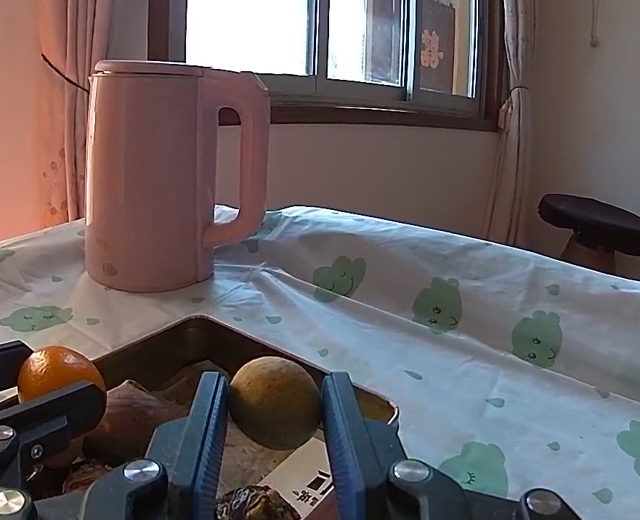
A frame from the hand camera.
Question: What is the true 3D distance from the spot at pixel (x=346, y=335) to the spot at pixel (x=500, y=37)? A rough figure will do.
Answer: 223 cm.

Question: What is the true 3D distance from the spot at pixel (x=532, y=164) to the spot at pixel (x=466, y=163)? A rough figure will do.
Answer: 55 cm.

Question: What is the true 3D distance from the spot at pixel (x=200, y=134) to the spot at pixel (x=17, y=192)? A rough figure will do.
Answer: 78 cm.

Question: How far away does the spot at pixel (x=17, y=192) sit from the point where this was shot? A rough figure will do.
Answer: 87 cm.

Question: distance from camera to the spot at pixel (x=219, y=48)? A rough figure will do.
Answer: 121 cm.

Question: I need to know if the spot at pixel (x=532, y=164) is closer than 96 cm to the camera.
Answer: No.

